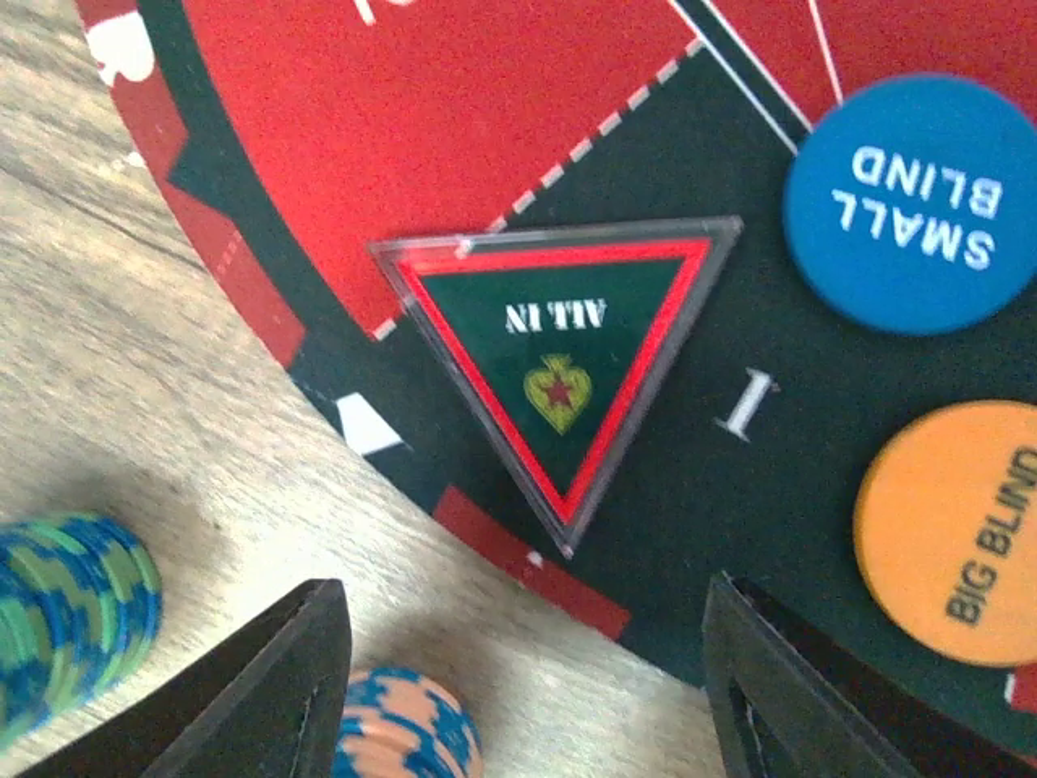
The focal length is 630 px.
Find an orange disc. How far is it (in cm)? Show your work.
Pixel: (945, 517)
Edge pixels: (945, 409), (945, 655)
Apparent size = 655 − 409 = 246 px
Physical size ≈ 4.6 cm
Distance = focal length × physical size ÷ apparent size = 630 × 4.6 ÷ 246 = 11.8 cm
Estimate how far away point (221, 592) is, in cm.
13.2
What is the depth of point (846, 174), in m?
0.119
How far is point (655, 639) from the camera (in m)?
0.124
